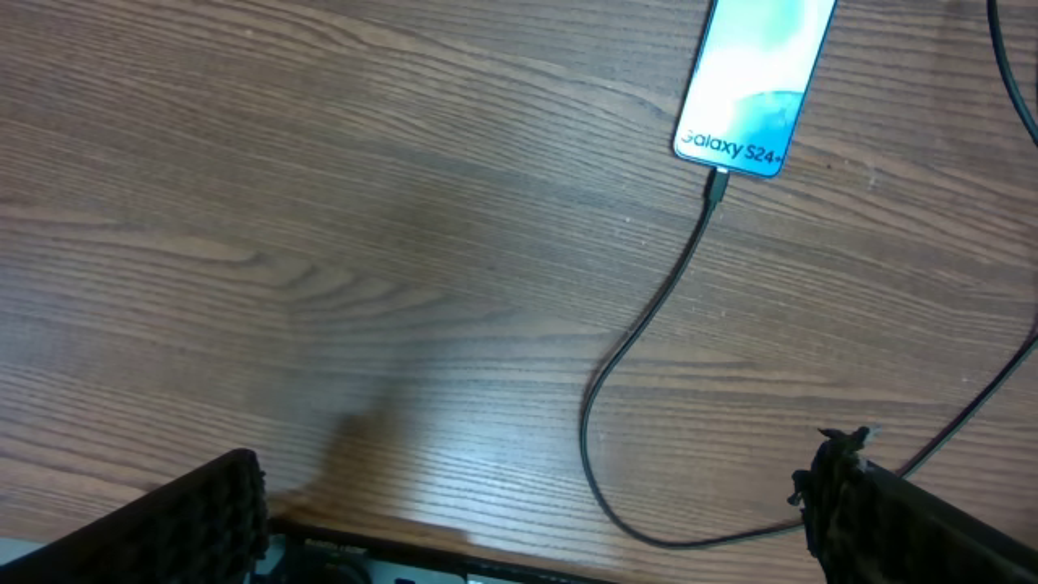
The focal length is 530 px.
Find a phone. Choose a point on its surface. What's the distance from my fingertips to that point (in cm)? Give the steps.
Where the fingertips would meet: at (515, 479), depth ≈ 9.5 cm
Phone: at (766, 33), depth ≈ 33.1 cm
Forward = object depth - fingertip depth = 33.1 - 9.5 = 23.6 cm
Right of the fingertips ≈ 15.6 cm
Down from the fingertips ≈ -19.8 cm
Total distance = √(forward² + right² + down²) = √(23.6² + 15.6² + (-19.8)²) = 34.5 cm
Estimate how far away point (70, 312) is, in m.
0.368
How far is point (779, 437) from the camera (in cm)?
40.2
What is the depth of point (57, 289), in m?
0.365
